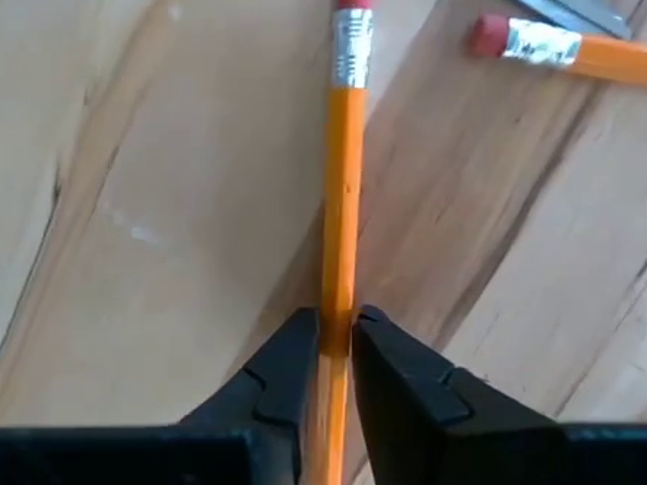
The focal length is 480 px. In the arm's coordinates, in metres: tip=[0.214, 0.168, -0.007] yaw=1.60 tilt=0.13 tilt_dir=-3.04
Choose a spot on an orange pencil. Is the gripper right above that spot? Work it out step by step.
Orange pencil: pixel (595, 56)
Where the gripper would land: (341, 328)
Gap right in the picture ≈ 0.050 m
Gap up in the picture ≈ 0.060 m
Picture right, in the arm's axes = (cos(yaw), sin(yaw)) = (cos(1.60), sin(1.60)) = (-0.029, 1.000)
Picture up, in the arm's axes = (-sin(yaw), cos(yaw)) = (-1.000, -0.029)
Move = gap right × picture right + gap up × picture up = 0.050 × (-0.029, 1.000) + 0.060 × (-1.000, -0.029) = (-0.061, 0.048) m
New position = tip + move = (0.214, 0.168) + (-0.061, 0.048) = (0.153, 0.216) m
Distance to move = √((-0.061)² + 0.048²) = 0.078 m
Lined up (within 0.02 m)? 0.078 ≥ 0.02, so no
